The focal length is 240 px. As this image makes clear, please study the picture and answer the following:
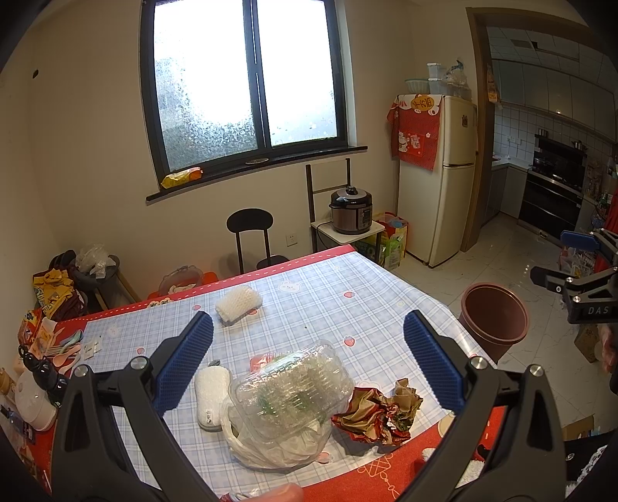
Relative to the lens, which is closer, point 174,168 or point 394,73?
point 174,168

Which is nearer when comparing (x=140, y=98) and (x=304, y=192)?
(x=140, y=98)

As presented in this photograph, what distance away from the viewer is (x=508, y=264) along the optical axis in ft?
5.58

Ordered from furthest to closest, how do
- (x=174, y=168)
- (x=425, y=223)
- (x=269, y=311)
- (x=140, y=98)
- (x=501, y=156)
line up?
(x=501, y=156) → (x=425, y=223) → (x=174, y=168) → (x=140, y=98) → (x=269, y=311)

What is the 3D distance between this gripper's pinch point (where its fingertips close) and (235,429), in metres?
0.32

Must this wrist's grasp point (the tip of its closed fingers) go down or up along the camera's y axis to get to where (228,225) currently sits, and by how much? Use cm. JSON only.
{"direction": "up", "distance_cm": 15.0}

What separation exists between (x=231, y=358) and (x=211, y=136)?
1317 mm

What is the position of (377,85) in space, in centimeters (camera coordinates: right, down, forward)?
(54.2, -127.6, 150.3)

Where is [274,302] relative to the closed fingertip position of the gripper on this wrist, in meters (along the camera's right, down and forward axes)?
(-0.096, 0.118, 0.516)

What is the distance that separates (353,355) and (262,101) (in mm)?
1516

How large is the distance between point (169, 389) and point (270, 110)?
1.66 meters

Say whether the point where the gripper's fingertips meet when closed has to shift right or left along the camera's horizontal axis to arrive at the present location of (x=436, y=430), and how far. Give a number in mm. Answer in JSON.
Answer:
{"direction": "right", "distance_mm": 233}

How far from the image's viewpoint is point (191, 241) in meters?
1.37

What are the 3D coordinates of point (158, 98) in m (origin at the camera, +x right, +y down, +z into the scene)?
(-0.893, -0.882, 0.985)

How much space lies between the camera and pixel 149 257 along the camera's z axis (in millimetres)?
1246

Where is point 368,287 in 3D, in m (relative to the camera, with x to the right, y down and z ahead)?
(0.170, 0.115, 0.662)

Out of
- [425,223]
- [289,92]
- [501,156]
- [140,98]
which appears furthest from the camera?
[501,156]

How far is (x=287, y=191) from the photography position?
1.58 meters

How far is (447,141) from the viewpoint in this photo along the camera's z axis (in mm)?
1283

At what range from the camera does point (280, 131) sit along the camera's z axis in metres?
1.51

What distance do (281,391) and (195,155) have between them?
142.8 cm

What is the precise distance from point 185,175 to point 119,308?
84.0 centimetres

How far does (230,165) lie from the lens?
4.575 ft

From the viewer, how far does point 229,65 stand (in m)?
1.12

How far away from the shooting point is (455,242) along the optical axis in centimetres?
183.5

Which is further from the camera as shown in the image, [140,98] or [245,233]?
[245,233]

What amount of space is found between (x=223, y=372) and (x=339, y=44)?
2095mm
